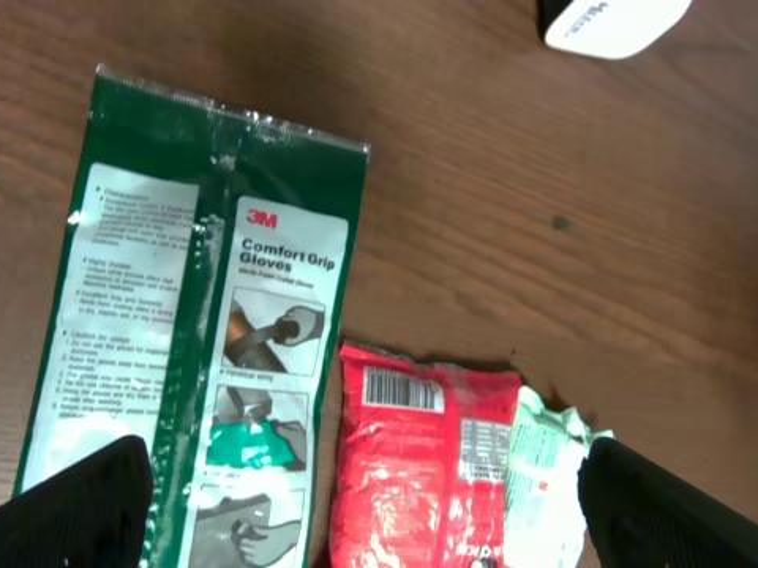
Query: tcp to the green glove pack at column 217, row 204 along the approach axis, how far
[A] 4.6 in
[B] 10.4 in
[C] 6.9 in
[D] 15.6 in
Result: [C]
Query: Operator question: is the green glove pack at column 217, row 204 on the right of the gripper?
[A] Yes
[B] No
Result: [B]
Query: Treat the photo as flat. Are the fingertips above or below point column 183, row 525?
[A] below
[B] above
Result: [B]
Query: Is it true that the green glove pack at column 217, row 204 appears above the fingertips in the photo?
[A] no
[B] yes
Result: [B]
